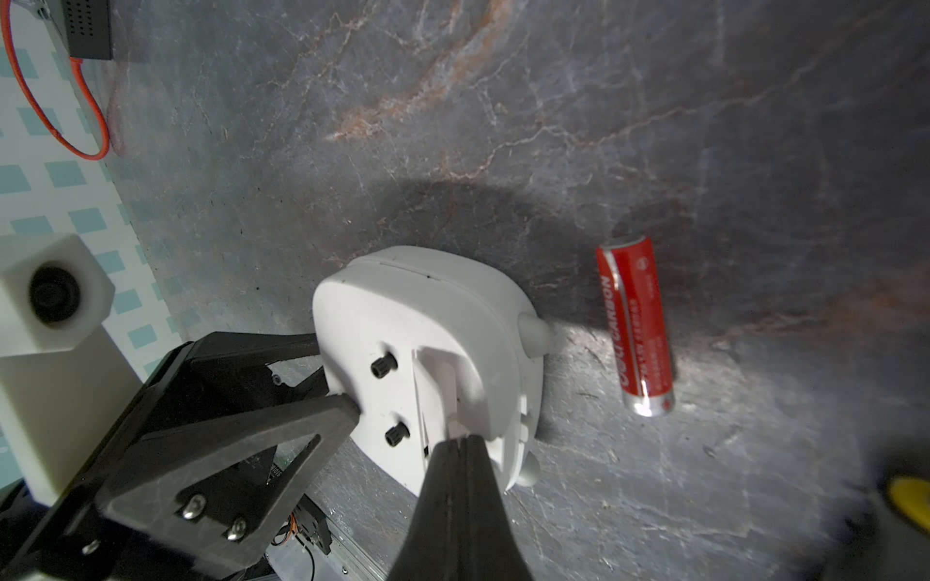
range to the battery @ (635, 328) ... 8.7 cm
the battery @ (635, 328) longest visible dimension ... 4.8 cm
